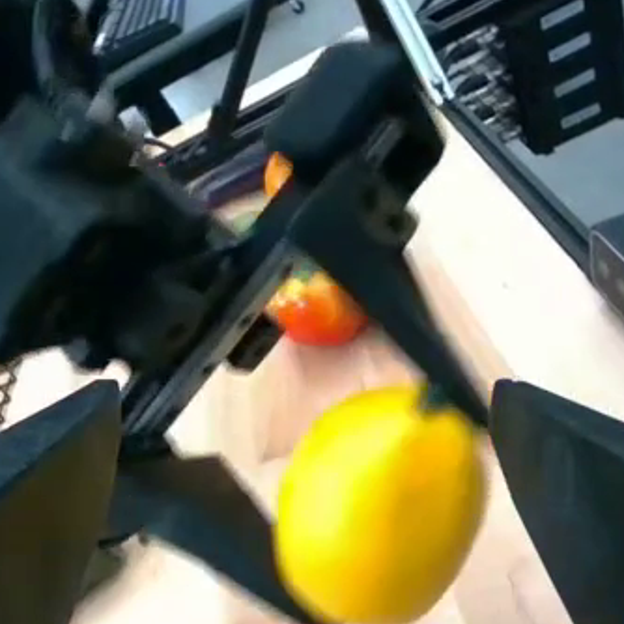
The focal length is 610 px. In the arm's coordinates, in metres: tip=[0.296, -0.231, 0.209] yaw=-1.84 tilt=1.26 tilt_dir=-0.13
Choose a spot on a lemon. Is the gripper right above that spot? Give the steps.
Lemon: pixel (383, 481)
Going straight down, the gripper lands at: (377, 520)
Offset right in the image ≈ 0.003 m
Offset up in the image ≈ 0.007 m
Image right, in the arm's axes = (cos(yaw), sin(yaw)) = (cos(-1.84), sin(-1.84)) = (-0.266, -0.964)
Image up, in the arm's axes = (-sin(yaw), cos(yaw)) = (0.964, -0.266)
Move = offset right × image right + offset up × image up = 0.003 × (-0.266, -0.964) + 0.007 × (0.964, -0.266) = (0.006, -0.005) m
New position = tip + move = (0.296, -0.231) + (0.006, -0.005) = (0.302, -0.236) m
Distance to move = √(0.006² + (-0.005)²) = 0.008 m
Lined up (within 0.02 m)? 0.008 < 0.02, so yes
